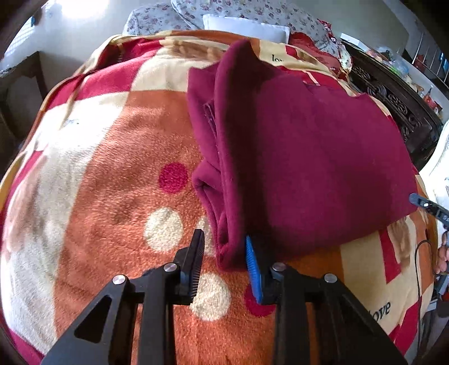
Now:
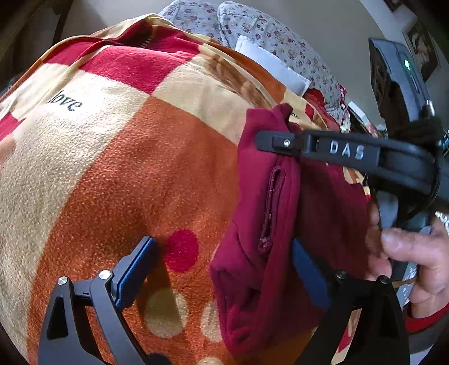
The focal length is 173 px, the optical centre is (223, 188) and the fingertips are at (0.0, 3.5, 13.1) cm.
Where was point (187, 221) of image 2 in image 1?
[174, 156]
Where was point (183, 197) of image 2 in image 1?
[168, 141]
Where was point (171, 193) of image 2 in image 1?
[158, 141]
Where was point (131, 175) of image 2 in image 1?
[127, 140]
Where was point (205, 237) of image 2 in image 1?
[192, 164]
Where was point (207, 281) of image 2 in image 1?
[197, 198]
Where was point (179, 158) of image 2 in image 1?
[160, 119]
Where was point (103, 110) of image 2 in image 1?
[101, 114]
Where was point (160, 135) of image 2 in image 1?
[142, 111]
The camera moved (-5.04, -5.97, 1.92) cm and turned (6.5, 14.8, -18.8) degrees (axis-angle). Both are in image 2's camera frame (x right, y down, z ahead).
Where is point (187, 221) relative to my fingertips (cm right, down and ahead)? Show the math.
Match in image 1: (174, 156)
Lens distortion: small
Without the rotation = (174, 156) rotated by (-6.5, -14.8, 18.8) degrees = (135, 151)
Parallax in y = 151 − 221 = -70 px
Pixels from centre = 151 − 188 = -37 px
Depth = (focal length × move down − pixels from centre × move ahead) / parallax = (173 × (-5.97) − (-37) × 1.92) / (-70) = (-1032.81 − (-71.04)) / (-70) = -961.77 / (-70) = 13.7 cm
Right of the camera = (x − centre x) × depth / focal length = (187 − 223) × 13.7 / 173 = -2.9 cm
Down from the camera = (y − centre y) × depth / focal length = (221 − 188) × 13.7 / 173 = 2.6 cm
Offset = (right, down, depth) − fingertips = (-2.9, 2.6, 13.7) − (0.0, 3.5, 13.1) = (-2.9, -0.9, 0.6) cm
Would closing now pinch that exact spot? maybe
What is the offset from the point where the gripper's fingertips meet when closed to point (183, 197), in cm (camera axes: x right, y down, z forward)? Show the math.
Match in image 1: (168, 141)
Lens distortion: small
Without the rotation = (168, 141) rotated by (-6.5, -14.8, 18.8) degrees = (134, 133)
Parallax in y = 133 − 197 = -64 px
Pixels from centre = 133 − 188 = -55 px
Depth = (focal length × move down − pixels from centre × move ahead) / parallax = (173 × (-5.97) − (-55) × 1.92) / (-64) = (-1032.81 − (-105.6)) / (-64) = -927.21 / (-64) = 14.5 cm
Right of the camera = (x − centre x) × depth / focal length = (183 − 223) × 14.5 / 173 = -3.4 cm
Down from the camera = (y − centre y) × depth / focal length = (197 − 188) × 14.5 / 173 = 0.8 cm
Offset = (right, down, depth) − fingertips = (-3.4, 0.8, 14.5) − (0.0, 3.5, 13.1) = (-3.4, -2.7, 1.4) cm
Would closing now pinch that exact spot? no
